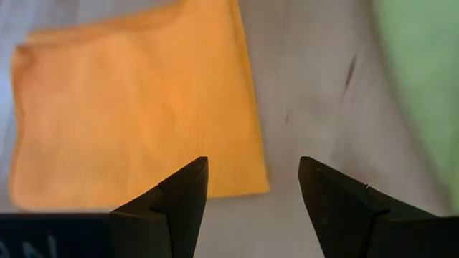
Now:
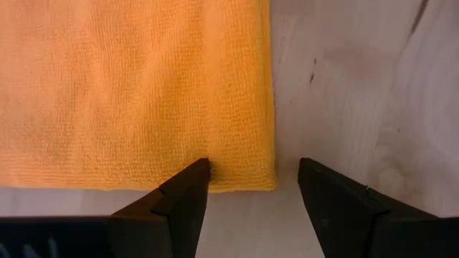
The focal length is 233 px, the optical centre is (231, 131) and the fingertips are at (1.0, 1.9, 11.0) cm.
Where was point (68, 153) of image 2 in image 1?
[125, 181]
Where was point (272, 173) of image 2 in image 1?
[266, 180]
